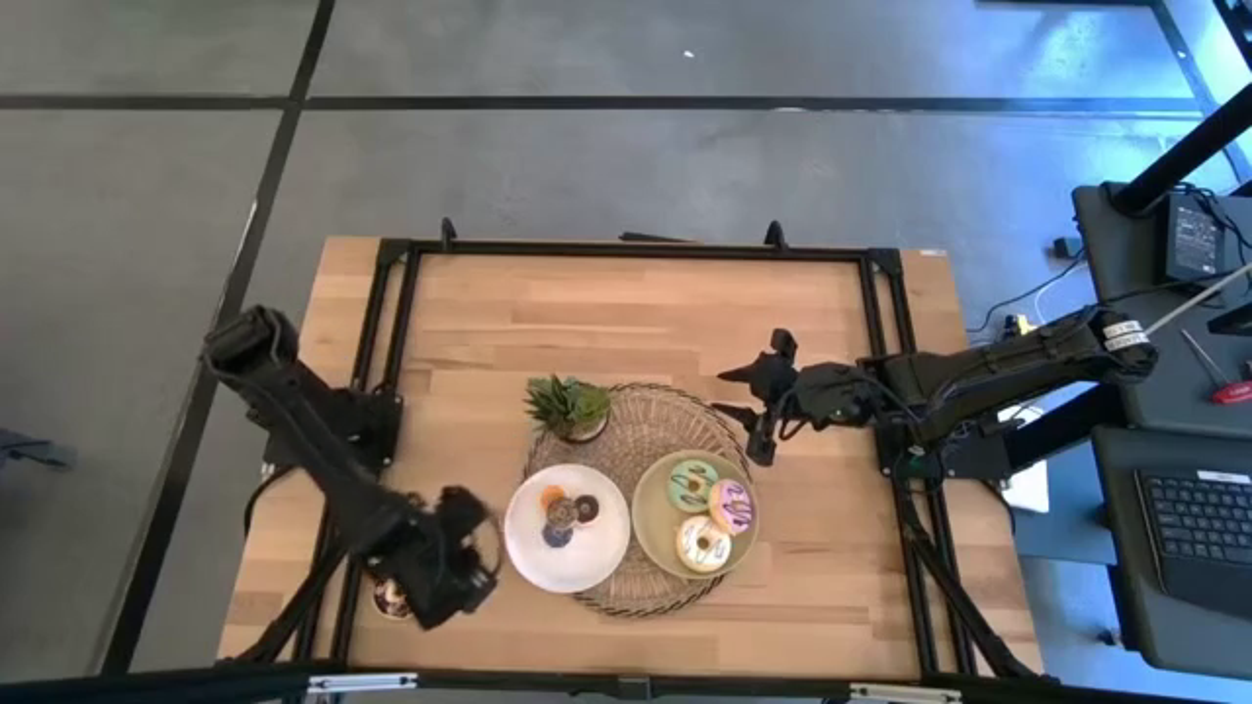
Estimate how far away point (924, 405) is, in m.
0.726
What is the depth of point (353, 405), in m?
0.901
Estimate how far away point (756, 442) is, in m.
0.789
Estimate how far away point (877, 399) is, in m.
0.725
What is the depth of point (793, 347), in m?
0.849
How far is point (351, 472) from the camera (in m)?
0.654
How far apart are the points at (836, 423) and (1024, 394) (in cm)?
26.1
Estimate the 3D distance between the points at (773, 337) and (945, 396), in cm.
22.3
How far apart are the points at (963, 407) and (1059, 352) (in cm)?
20.7
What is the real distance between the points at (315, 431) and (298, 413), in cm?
2.5
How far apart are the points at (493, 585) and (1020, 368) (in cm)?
67.1
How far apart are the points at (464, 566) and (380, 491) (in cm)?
20.0
